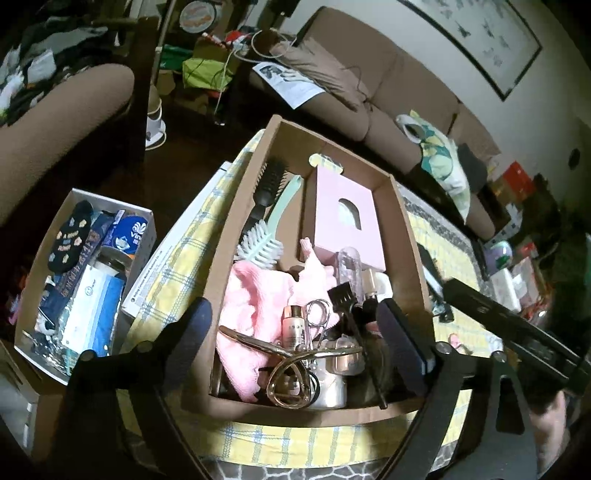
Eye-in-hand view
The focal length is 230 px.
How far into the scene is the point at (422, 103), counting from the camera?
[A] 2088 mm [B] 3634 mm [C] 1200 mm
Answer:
[C] 1200 mm
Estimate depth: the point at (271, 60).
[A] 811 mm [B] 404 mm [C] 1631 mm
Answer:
[A] 811 mm
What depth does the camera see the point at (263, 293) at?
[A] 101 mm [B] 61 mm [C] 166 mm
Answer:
[C] 166 mm
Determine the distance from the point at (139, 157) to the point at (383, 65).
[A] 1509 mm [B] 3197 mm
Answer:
[A] 1509 mm
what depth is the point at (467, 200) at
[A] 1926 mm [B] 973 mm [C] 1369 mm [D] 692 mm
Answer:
[B] 973 mm
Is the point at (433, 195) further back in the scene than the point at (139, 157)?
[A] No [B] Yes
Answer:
[B] Yes
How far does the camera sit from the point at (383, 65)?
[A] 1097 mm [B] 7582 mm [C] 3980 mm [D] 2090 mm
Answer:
[A] 1097 mm
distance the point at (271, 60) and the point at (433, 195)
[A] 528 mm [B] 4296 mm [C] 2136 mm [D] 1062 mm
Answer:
[D] 1062 mm
